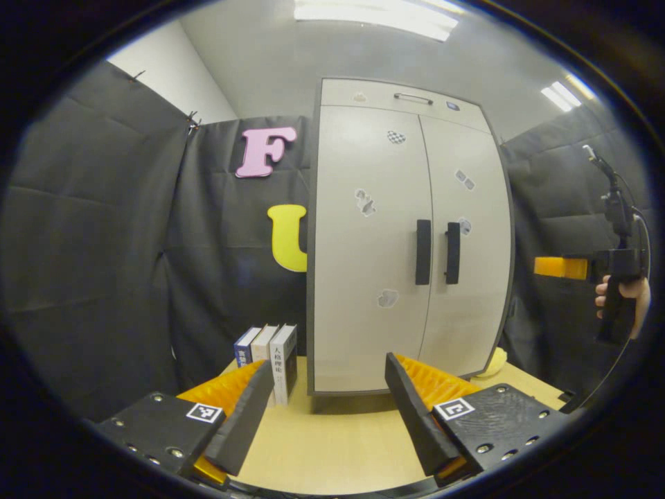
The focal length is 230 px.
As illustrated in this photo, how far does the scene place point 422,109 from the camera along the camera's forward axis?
1.345ft

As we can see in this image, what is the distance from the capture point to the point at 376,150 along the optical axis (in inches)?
15.65

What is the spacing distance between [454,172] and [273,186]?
2.178ft

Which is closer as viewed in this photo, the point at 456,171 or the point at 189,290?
the point at 456,171

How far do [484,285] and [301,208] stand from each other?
2.244ft

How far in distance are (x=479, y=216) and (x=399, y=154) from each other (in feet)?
0.757

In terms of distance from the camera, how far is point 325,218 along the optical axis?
38.5 cm

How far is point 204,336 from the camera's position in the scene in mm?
766

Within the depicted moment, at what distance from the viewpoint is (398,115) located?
0.406m

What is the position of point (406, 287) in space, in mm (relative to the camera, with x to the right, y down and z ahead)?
(142, 81, 398)

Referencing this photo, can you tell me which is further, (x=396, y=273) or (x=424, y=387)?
(x=396, y=273)

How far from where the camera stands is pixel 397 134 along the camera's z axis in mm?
404

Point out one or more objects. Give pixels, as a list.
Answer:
- wooden table (334,443)
- cabinet (410,235)

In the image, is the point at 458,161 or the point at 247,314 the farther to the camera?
the point at 247,314

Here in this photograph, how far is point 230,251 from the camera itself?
80.1 centimetres

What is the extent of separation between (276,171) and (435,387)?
3.001ft

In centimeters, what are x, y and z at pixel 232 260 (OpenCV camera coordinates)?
(-39.0, 4.7, 80.1)

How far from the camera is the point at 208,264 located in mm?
781
